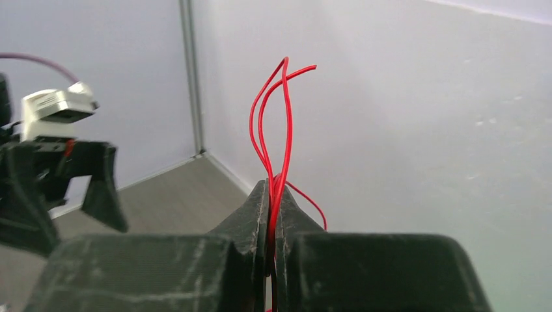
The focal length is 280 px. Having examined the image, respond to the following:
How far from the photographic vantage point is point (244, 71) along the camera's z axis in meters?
0.702

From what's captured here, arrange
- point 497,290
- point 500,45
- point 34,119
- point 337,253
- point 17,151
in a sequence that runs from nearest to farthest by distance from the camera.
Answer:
point 337,253 < point 17,151 < point 34,119 < point 500,45 < point 497,290

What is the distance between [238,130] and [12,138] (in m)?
0.539

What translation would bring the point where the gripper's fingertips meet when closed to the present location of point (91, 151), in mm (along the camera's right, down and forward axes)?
(-243, -24, 219)

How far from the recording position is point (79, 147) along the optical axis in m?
0.352

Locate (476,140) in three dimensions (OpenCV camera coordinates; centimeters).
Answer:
(26.9, -2.3, 37.7)

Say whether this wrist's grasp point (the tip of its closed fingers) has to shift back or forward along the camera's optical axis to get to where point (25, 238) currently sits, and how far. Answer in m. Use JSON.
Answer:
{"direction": "forward", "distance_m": 0.126}

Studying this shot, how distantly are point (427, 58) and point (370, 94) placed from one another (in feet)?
0.342

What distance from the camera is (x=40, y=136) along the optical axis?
0.311m

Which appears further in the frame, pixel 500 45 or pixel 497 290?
pixel 497 290

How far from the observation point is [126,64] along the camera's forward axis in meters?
0.745

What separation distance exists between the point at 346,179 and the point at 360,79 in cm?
20.5

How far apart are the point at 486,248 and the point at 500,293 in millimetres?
78

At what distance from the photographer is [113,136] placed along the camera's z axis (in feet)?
2.684

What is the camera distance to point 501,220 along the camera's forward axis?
1.277 ft

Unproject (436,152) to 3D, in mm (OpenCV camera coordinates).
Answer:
(240, -7, 423)

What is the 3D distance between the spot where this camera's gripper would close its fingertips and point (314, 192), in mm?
530

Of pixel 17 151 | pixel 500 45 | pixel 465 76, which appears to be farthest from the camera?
pixel 465 76

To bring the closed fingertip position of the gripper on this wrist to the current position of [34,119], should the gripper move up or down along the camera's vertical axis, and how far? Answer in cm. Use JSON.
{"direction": "up", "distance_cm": 5.7}

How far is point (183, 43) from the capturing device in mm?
822

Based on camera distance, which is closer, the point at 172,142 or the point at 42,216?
the point at 42,216

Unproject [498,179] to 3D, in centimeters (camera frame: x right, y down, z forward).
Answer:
(29.7, 3.0, 37.4)

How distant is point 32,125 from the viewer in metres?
0.300

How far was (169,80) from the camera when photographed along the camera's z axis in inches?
33.36

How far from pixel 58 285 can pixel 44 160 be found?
0.383 m

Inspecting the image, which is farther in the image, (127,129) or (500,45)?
(127,129)

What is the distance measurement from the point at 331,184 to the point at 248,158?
0.997 ft
